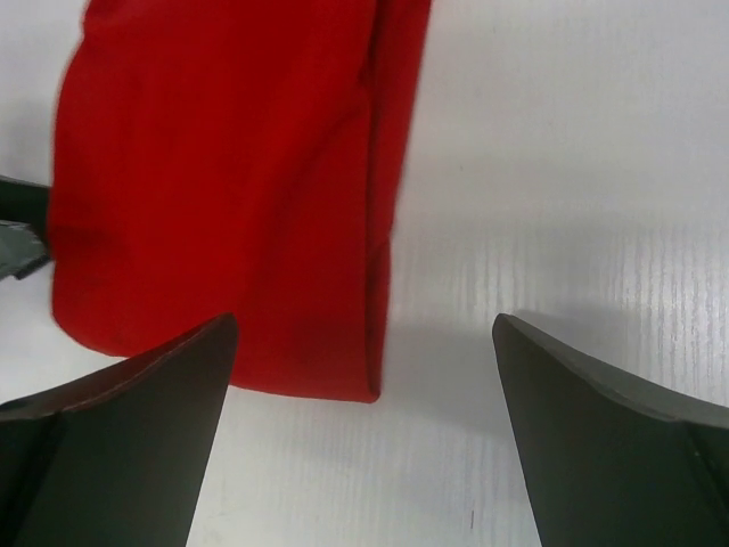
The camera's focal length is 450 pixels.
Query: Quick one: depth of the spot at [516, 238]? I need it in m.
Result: 0.176 m.
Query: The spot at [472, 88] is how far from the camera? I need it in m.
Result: Somewhere near 0.186 m.
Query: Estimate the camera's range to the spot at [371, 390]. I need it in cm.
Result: Estimated at 19.1 cm.
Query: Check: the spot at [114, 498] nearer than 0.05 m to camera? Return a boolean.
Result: false
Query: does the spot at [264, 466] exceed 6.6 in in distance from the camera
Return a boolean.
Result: true
